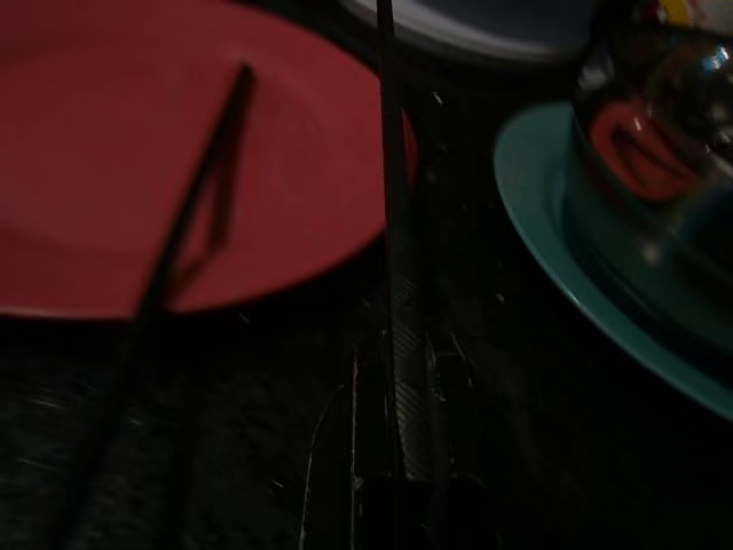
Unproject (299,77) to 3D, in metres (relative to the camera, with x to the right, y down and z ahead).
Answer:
(-0.035, -0.093, 0.230)

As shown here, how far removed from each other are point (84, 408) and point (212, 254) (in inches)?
2.10

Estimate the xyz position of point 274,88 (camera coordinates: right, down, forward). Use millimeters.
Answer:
(-47, -86, 227)

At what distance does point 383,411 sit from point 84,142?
163 millimetres

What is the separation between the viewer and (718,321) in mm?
134

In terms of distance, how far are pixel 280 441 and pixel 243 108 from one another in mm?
156

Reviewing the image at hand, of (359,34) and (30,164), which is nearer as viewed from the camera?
(30,164)

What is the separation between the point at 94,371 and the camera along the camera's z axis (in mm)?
119

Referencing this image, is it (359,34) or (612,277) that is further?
(359,34)

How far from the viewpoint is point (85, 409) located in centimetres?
11.2

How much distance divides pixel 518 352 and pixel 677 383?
46 mm

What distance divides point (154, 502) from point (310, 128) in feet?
0.529

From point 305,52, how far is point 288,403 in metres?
0.186

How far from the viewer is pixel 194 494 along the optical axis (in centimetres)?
10.7

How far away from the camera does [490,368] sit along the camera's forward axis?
15.0cm

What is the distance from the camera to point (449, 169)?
22.0 cm

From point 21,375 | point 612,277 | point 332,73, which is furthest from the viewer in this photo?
point 332,73

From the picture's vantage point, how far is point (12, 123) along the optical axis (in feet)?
0.562

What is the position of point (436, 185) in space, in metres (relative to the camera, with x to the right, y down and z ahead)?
(0.031, -0.036, 0.210)

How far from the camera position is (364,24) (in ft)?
1.019

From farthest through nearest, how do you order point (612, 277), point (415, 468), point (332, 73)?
point (332, 73) > point (612, 277) > point (415, 468)

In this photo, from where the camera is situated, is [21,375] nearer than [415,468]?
No

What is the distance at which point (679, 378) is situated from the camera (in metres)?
0.135
